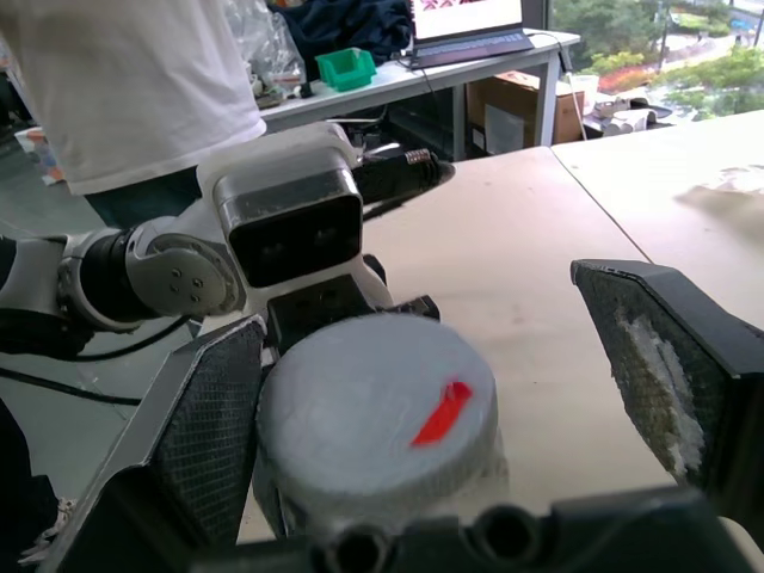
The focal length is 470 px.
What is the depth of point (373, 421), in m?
0.083
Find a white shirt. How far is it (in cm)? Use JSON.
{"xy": [143, 72], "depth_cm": 83.2}
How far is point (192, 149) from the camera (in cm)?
88.3
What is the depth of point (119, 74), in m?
0.822
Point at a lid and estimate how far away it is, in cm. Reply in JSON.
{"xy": [376, 412], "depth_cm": 8.5}
